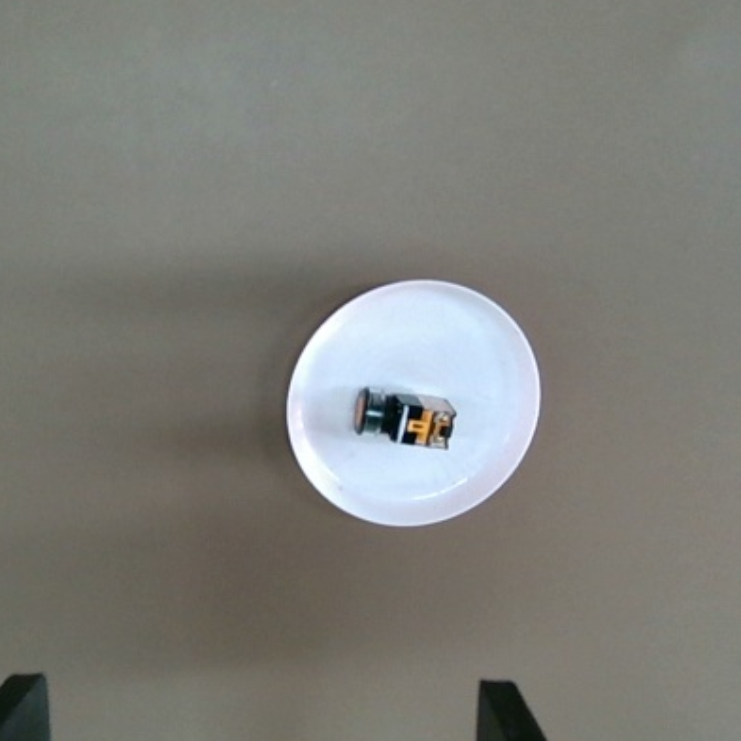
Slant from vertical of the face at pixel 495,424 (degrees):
80 degrees
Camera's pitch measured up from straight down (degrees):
17 degrees
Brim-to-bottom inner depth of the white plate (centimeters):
1.1 cm
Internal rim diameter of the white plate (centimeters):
17.2 cm
